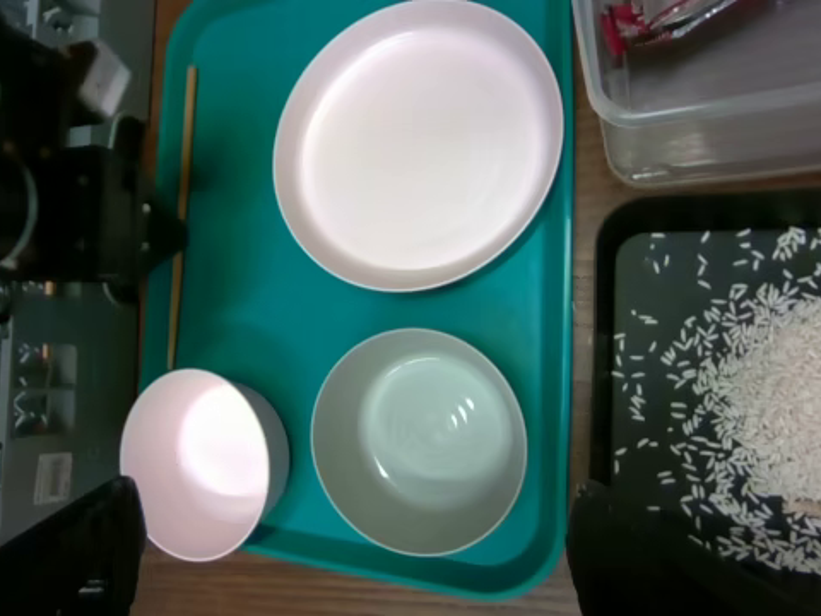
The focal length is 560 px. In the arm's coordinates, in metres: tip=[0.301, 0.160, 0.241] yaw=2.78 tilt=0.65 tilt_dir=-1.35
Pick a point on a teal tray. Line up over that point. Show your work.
Teal tray: pixel (276, 317)
Spot straight below the gripper: (513, 408)
Gap right in the picture ~ -0.166 m
Gap up in the picture ~ 0.056 m
Picture right, in the arm's axes = (cos(yaw), sin(yaw)) = (cos(2.78), sin(2.78)) = (-0.935, 0.354)
Picture up, in the arm's axes = (-sin(yaw), cos(yaw)) = (-0.354, -0.935)
Move = gap right * picture right + gap up * picture up = -0.166 * (-0.935, 0.354) + 0.056 * (-0.354, -0.935) = (0.135, -0.111) m
Target = tip + move = (0.301, 0.160) + (0.135, -0.111) = (0.436, 0.049) m
Length of the move = sqrt(0.135**2 + (-0.111)**2) = 0.175 m
Lined up before moving (within 0.02 m)? 0.175 >= 0.02, so no
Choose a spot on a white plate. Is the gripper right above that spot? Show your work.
White plate: pixel (419, 142)
Spot straight below the gripper: (513, 408)
Gap right in the picture ~ -0.058 m
Gap up in the picture ~ 0.166 m
Picture right, in the arm's axes = (cos(yaw), sin(yaw)) = (cos(2.78), sin(2.78)) = (-0.935, 0.354)
Picture up, in the arm's axes = (-sin(yaw), cos(yaw)) = (-0.354, -0.935)
Move = gap right * picture right + gap up * picture up = -0.058 * (-0.935, 0.354) + 0.166 * (-0.354, -0.935) = (-0.005, -0.176) m
Target = tip + move = (0.301, 0.160) + (-0.005, -0.176) = (0.296, -0.016) m
Length of the move = sqrt((-0.005)**2 + (-0.176)**2) = 0.176 m
Lined up (within 0.02 m)? 0.176 >= 0.02, so no
